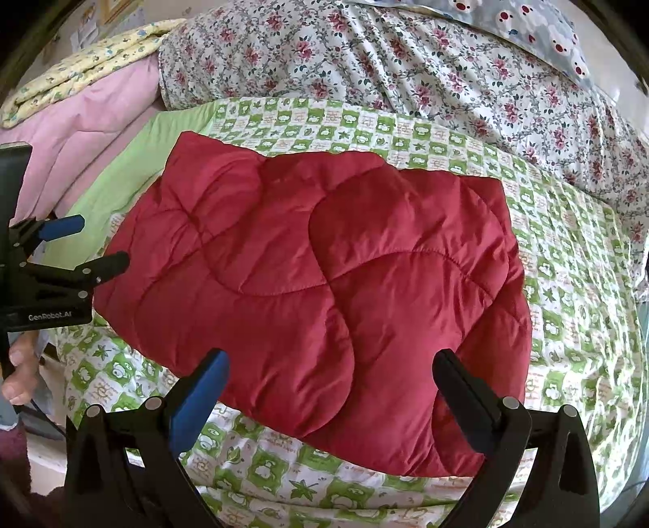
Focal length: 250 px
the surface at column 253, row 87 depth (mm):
489
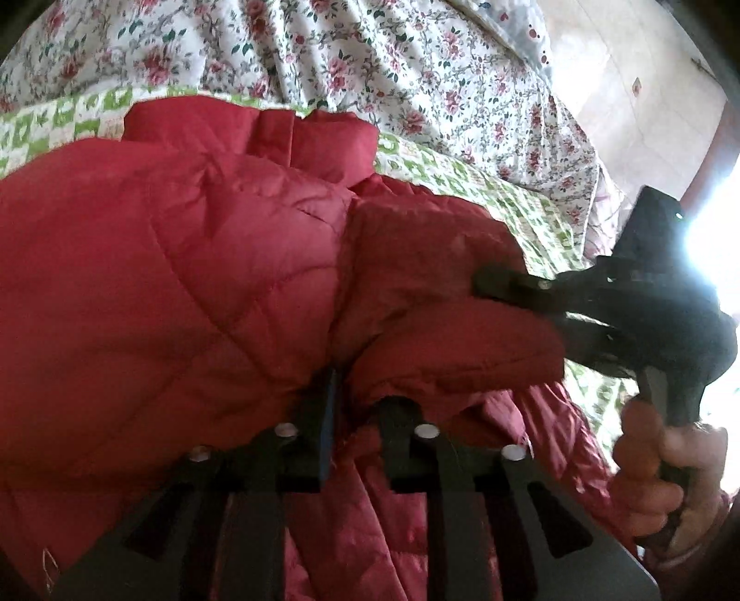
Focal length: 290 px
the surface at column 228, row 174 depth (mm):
105
